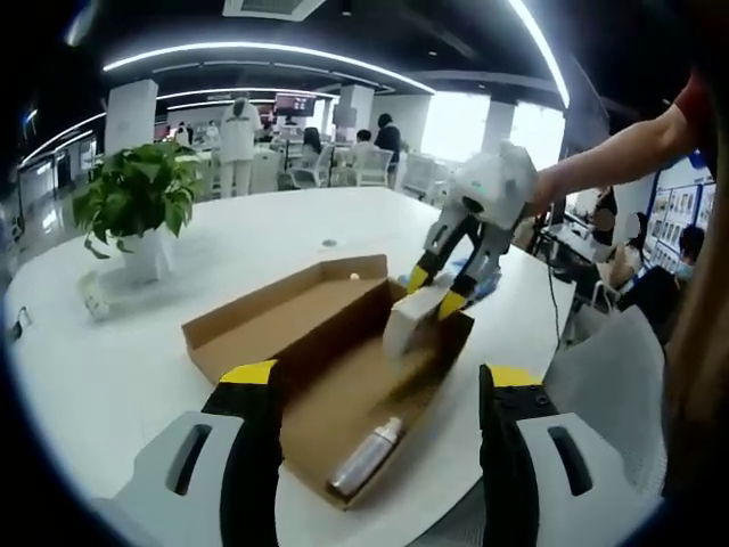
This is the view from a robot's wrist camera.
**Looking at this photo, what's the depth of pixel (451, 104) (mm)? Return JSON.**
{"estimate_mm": 4538}

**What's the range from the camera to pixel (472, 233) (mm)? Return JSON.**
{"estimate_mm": 257}

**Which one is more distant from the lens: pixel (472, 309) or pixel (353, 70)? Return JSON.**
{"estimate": "pixel (353, 70)"}

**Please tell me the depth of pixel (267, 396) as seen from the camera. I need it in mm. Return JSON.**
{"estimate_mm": 71}

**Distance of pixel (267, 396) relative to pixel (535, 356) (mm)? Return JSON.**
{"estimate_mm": 492}

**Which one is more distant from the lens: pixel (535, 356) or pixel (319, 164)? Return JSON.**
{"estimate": "pixel (319, 164)"}

